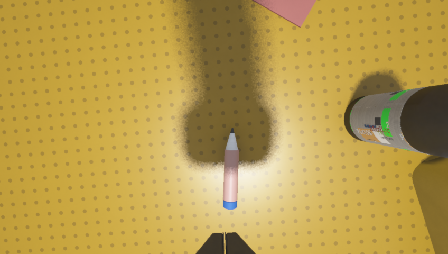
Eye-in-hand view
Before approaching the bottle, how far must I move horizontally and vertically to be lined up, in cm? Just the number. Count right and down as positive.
13.4, -6.3
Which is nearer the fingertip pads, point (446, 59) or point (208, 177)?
point (208, 177)
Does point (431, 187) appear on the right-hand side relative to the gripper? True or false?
True
